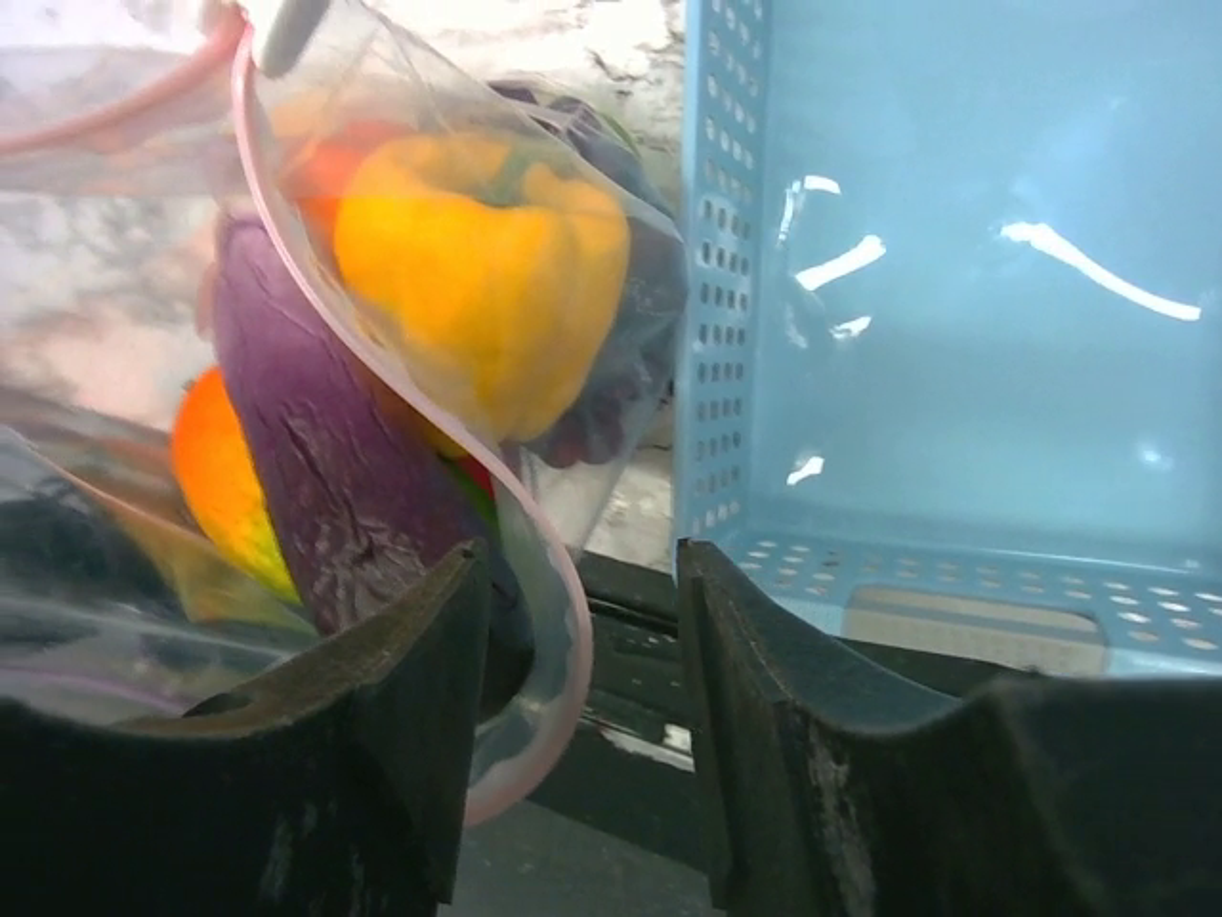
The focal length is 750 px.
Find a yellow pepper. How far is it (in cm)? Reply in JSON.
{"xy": [485, 256], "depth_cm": 17.7}
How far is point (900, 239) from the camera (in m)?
0.313
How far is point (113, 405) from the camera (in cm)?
54.9
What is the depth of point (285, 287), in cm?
17.5
